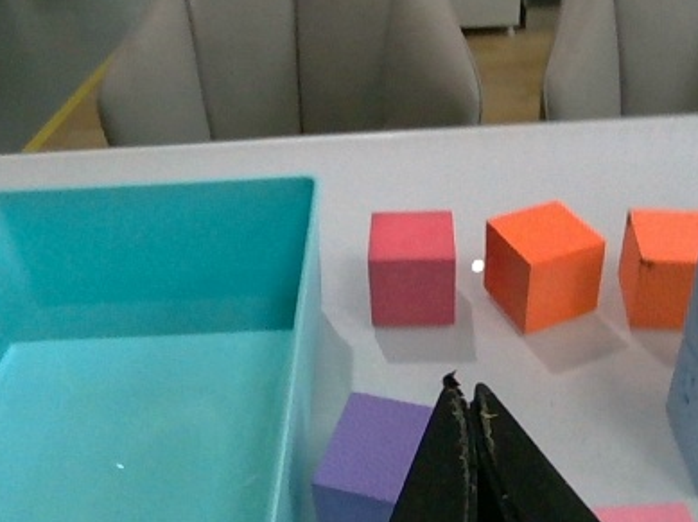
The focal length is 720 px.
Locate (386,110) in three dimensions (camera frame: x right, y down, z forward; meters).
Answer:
(0.049, -0.195, 0.921)

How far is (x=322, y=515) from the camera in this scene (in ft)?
1.129

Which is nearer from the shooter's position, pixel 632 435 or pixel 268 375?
pixel 632 435

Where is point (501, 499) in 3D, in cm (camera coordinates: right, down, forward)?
(1.6, 2.5, 7.6)

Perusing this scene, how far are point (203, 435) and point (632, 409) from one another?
10.32 inches

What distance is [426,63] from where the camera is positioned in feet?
2.816

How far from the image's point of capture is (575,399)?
17.42 inches

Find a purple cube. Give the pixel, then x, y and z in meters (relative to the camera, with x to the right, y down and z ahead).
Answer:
(374, 472), at (0.012, 0.097, 0.333)

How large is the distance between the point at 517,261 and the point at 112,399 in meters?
0.280

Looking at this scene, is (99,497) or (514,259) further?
(514,259)

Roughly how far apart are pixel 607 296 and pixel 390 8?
53.6 centimetres

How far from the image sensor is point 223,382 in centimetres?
48.0

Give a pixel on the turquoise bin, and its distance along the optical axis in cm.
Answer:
[79, 402], 47.7 cm

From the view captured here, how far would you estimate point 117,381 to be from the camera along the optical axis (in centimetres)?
49.1

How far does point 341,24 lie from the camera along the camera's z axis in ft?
3.041

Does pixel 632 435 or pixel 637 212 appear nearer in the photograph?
pixel 632 435

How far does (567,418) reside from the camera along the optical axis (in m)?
0.431

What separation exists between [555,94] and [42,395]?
2.119ft

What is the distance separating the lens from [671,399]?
1.350ft
